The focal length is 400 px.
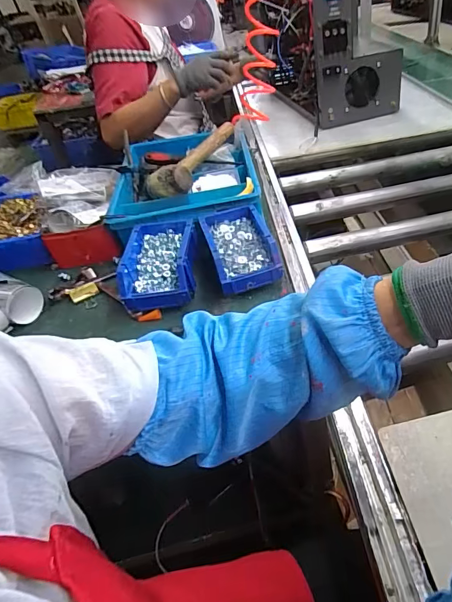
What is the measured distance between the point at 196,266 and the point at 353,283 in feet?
1.59

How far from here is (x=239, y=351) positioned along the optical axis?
0.32m

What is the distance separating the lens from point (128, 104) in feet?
3.70

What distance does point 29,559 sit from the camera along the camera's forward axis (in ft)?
0.72

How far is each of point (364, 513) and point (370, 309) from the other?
0.838 ft

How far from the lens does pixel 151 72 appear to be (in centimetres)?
117.5

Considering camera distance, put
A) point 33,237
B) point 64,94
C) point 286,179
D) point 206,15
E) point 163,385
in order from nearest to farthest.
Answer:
point 163,385
point 33,237
point 286,179
point 64,94
point 206,15

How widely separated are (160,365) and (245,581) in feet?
1.23

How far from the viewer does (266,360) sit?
312 millimetres

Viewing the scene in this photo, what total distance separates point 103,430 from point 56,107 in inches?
74.98

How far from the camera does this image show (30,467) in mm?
240

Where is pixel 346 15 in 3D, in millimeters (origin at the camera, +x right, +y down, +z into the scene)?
(341, -791, 1013)

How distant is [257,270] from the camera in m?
0.65

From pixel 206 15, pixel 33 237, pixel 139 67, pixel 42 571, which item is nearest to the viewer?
pixel 42 571

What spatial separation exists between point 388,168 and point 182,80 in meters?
0.58

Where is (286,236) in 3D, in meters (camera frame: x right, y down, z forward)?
(0.138, -0.135, 0.803)

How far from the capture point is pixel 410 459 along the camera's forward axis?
417mm

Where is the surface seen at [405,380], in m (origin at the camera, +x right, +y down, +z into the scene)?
(0.474, 0.202, 0.952)

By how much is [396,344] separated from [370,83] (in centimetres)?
116.8

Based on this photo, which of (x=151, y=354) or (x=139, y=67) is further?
(x=139, y=67)

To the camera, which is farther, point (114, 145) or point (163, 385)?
point (114, 145)

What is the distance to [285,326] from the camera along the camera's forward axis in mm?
310

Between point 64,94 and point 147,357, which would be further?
point 64,94
